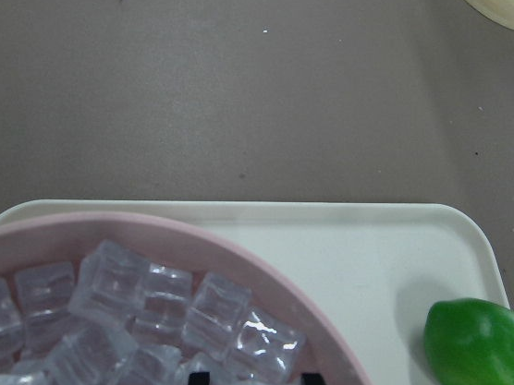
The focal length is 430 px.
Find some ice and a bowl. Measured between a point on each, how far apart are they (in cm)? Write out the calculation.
Ice: at (221, 301), depth ≈ 16.4 cm
Bowl: at (7, 248), depth ≈ 14.9 cm
Offset across the image ≈ 7.8 cm
Depth offset = 16.4 - 14.9 = 1.5 cm
Distance = √(offset across the image² + depth offset²) = √(7.8² + 1.5²) = 7.9 cm
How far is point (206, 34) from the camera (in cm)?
31.7
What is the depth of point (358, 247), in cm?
27.1
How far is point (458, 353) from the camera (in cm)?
22.0
